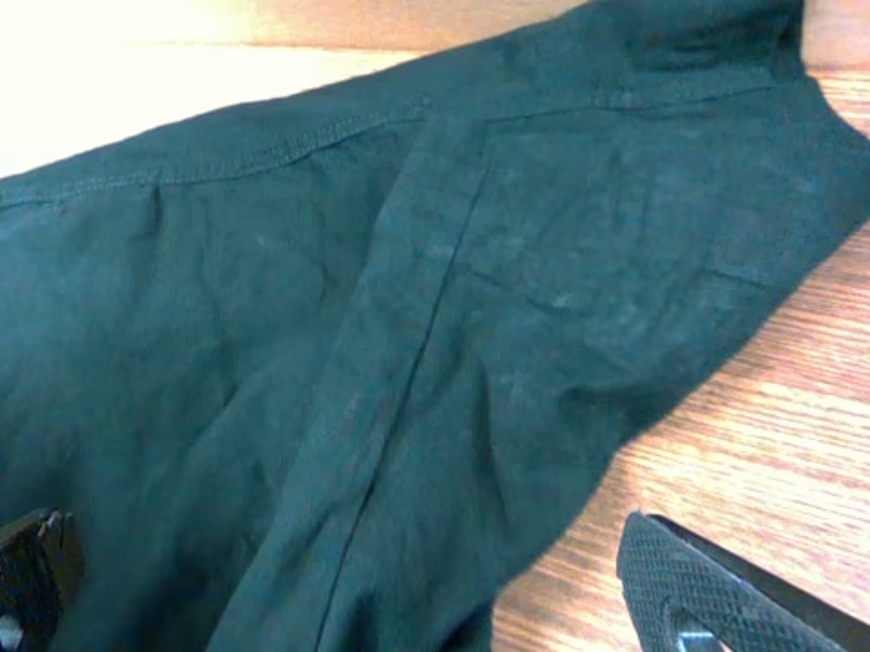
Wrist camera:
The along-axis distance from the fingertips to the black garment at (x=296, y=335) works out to 0.136 metres.
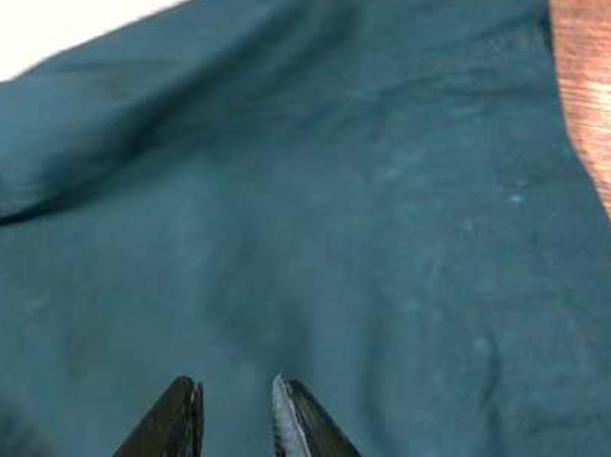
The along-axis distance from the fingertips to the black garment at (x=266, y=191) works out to 0.156 metres.
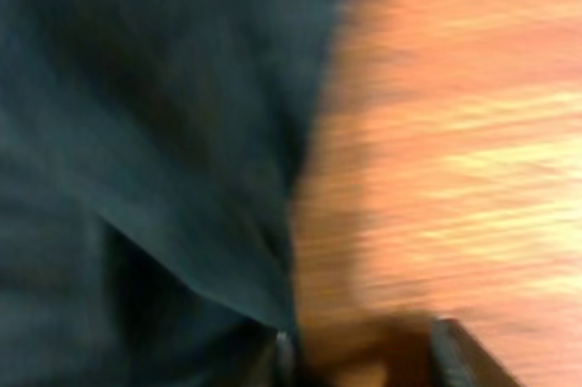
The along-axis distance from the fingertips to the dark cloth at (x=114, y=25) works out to 0.032 metres.
